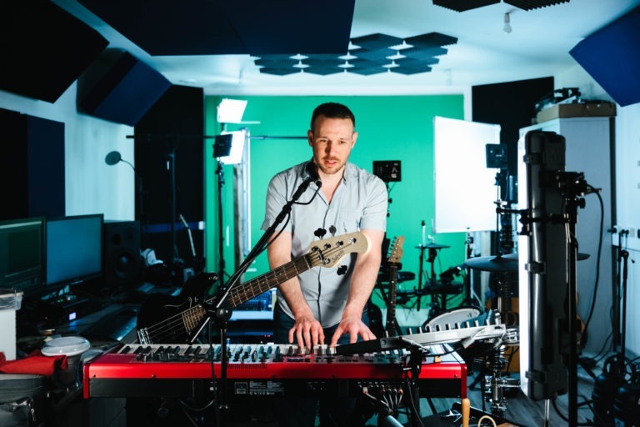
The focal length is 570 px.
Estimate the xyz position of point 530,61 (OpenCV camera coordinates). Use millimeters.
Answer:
(2358, -1704, 6383)

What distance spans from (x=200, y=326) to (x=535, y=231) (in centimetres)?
114

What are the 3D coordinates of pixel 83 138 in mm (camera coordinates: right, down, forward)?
(-2321, -741, 5598)

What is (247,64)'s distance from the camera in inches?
260

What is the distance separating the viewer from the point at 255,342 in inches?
164

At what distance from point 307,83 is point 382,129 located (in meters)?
1.36

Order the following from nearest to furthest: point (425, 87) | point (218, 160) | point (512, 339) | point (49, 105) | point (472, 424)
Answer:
point (512, 339), point (472, 424), point (49, 105), point (218, 160), point (425, 87)

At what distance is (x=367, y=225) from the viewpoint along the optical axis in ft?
8.11

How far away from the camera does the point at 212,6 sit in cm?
388

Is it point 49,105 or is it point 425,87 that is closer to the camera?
point 49,105

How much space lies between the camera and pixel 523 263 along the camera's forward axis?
1.62 m

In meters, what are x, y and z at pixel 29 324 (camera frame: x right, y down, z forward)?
(-1.49, 0.57, 2.93)

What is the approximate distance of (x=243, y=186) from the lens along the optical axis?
7.40 m

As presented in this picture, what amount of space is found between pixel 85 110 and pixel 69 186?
2.76ft

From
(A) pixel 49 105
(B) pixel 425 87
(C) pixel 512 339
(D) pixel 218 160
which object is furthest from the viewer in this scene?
(B) pixel 425 87

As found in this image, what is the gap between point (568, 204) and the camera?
1.59 metres

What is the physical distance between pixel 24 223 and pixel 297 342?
1841 mm

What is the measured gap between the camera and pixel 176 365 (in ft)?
6.12

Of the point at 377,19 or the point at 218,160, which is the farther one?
the point at 218,160

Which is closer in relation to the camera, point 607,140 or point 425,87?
point 607,140

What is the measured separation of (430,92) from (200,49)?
14.6 feet

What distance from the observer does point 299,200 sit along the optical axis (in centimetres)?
247

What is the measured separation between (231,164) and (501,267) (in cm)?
537
